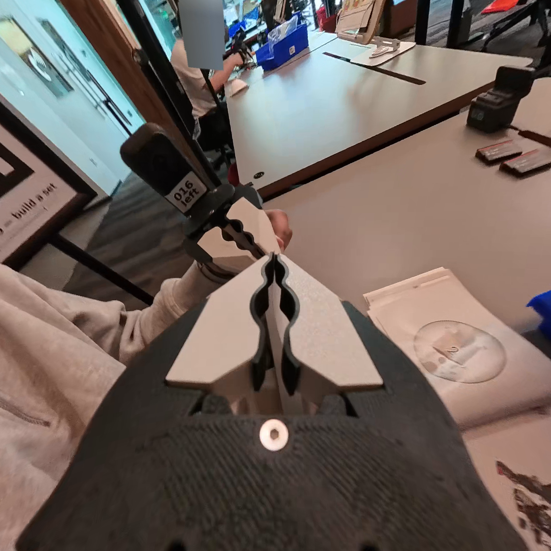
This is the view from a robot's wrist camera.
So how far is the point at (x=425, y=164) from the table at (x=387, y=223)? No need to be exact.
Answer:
190mm
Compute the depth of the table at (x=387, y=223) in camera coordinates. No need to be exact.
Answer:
447mm
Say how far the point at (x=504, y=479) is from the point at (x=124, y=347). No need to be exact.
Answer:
469mm
